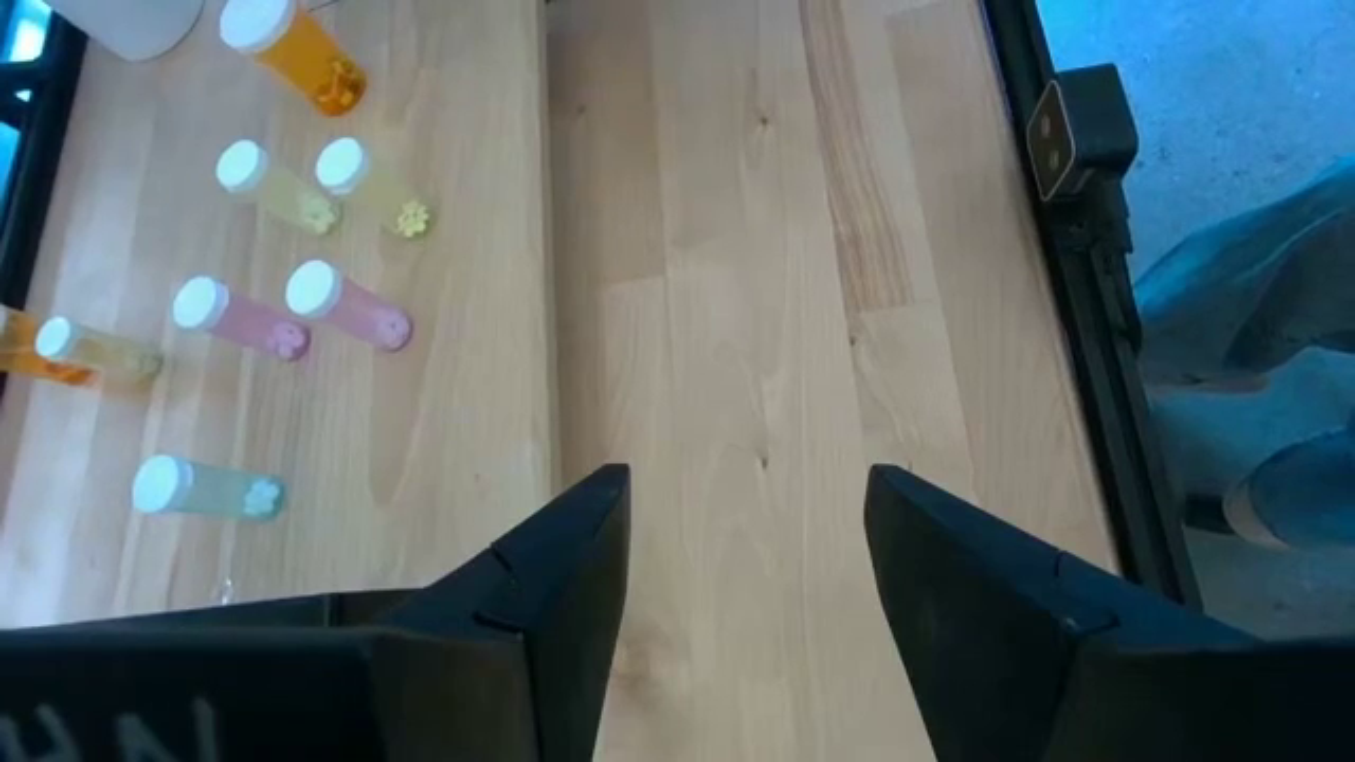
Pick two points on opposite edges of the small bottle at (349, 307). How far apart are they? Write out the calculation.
Actual size ≈ 6.3 cm
Endpoints: (290, 277), (409, 337)
Apparent size = √((409 − 290)² + (337 − 277)²) = 133 px
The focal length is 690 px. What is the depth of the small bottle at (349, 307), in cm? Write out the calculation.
Distance from the camera = focal length × actual size / apparent size = 690 × 6.3 / 133 = 32.7 cm
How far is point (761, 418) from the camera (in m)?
0.349
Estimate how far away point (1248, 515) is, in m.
0.759
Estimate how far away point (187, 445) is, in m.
0.448
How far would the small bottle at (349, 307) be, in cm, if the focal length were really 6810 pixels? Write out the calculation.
Distance from the camera = focal length × actual size / apparent size = 6810 × 6.3 / 133 = 322.6 cm
